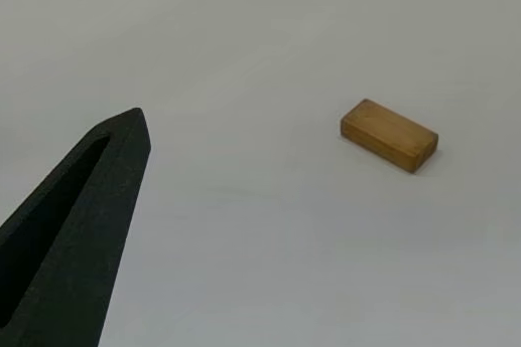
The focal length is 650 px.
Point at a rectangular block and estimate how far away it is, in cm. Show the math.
Location: (389, 135)
Edge pixels: (348, 112), (429, 157)
Span in the image = sqrt((429 - 348)^2 + (157 - 112)^2) = 93 px
True span ≈ 6.3 cm
Depth = focal length * true span / span in the image = 650 * 6.3 / 93 = 44.0 cm
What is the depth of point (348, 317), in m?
0.346
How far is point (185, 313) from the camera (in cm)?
34.9
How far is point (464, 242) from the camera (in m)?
0.384
